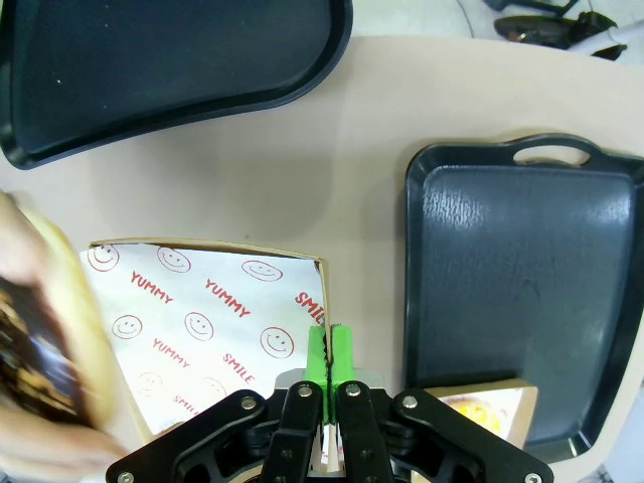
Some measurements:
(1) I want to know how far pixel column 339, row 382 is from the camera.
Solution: Maybe 11.1 cm.
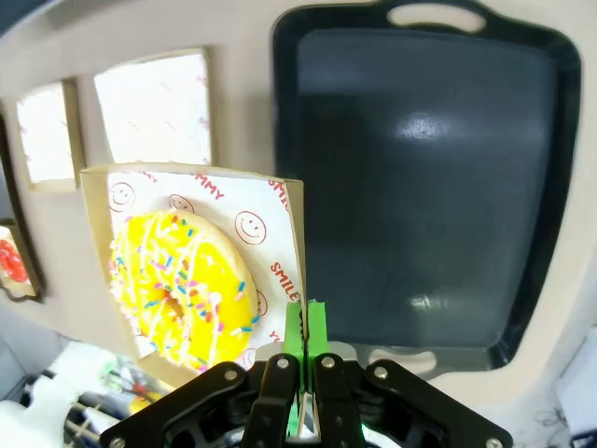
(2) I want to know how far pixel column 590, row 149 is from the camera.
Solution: Maybe 25.3 cm.
